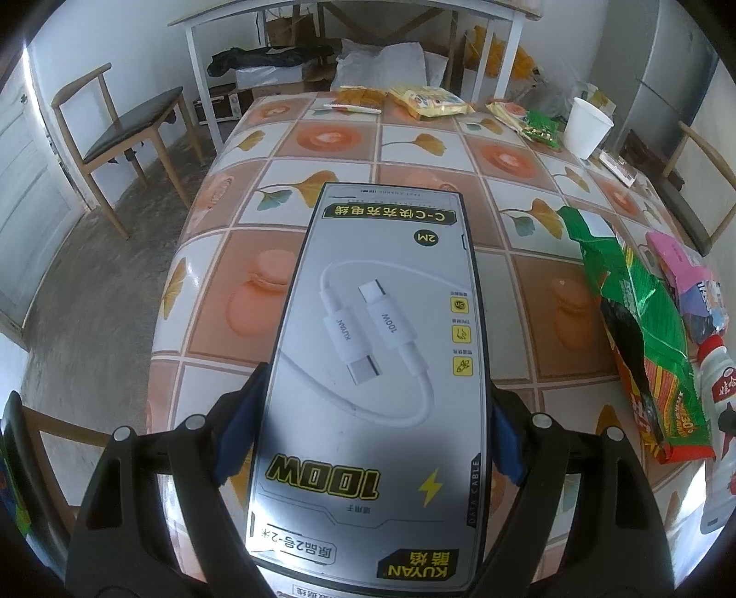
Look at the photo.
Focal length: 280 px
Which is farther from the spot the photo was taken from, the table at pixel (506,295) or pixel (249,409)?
table at pixel (506,295)
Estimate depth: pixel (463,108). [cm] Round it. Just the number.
31
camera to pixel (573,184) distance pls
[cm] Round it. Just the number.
26
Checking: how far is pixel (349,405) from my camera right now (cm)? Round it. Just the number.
9
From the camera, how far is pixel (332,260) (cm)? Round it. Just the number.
12
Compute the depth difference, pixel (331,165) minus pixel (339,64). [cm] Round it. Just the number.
-64
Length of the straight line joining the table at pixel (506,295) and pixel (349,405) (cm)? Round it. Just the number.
13
